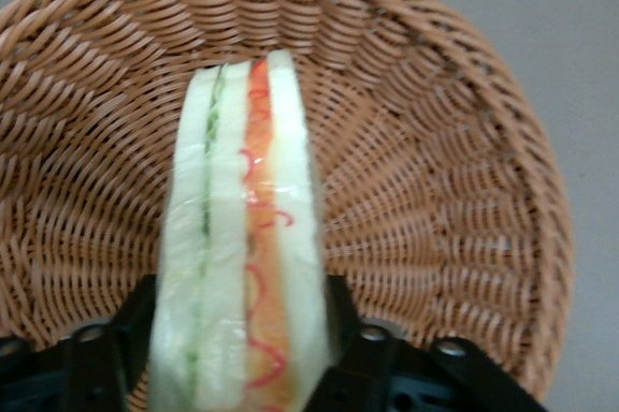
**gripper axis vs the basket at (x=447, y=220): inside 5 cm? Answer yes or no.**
No.

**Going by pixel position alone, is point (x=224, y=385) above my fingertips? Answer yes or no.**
No.

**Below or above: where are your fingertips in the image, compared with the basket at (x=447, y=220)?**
Below.

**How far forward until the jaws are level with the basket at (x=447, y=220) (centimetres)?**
Approximately 5.6 cm.

